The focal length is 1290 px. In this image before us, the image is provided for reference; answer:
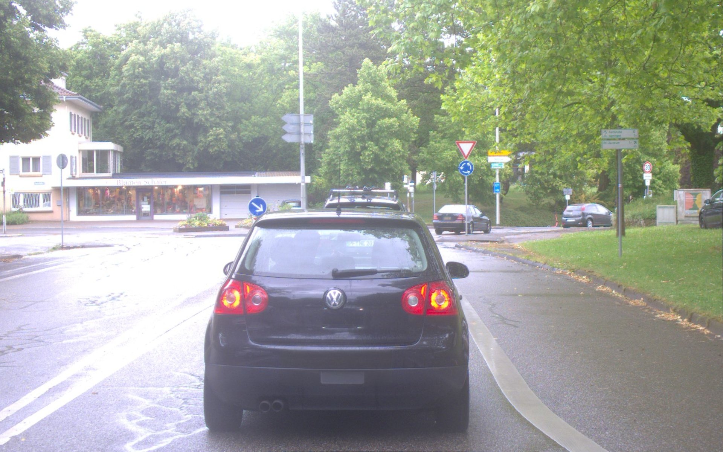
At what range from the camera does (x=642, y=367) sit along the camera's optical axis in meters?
12.4

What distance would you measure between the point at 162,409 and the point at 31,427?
3.94ft

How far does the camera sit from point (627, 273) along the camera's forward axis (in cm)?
2453

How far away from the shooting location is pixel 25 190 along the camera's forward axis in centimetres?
7589

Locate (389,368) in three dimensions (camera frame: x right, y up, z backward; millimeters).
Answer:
(180, -873, -7719)

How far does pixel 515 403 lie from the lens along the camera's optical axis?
9888mm

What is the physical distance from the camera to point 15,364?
12.2m

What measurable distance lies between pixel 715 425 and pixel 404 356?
282 cm

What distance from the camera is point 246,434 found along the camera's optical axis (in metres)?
8.30

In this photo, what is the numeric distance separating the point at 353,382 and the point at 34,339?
25.5 feet

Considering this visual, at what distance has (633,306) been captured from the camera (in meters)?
20.1

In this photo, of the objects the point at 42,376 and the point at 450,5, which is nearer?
the point at 42,376

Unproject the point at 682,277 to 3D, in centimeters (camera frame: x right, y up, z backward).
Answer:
(566, -98, -2259)

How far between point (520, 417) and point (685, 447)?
56.2 inches

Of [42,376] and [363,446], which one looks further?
[42,376]

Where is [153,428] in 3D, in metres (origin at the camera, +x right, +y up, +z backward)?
(-1.41, -1.40, -8.82)

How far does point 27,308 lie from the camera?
1929cm

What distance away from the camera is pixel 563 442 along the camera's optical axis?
27.8 ft

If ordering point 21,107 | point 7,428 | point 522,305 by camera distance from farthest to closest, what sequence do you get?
point 21,107
point 522,305
point 7,428

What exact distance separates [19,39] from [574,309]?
22951 millimetres

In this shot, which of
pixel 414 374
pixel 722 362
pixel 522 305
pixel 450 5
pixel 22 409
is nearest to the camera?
pixel 414 374

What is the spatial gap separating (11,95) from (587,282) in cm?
2092

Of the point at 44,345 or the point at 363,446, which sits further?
the point at 44,345
